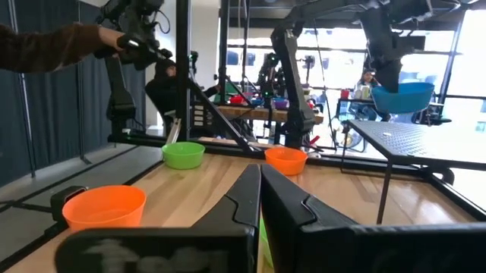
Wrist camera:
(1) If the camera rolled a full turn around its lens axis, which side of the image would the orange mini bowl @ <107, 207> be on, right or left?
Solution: left
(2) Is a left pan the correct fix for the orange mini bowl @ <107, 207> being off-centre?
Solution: yes
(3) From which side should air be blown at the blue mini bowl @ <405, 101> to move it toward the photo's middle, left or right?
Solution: right
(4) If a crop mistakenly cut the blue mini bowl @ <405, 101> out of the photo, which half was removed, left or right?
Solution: right
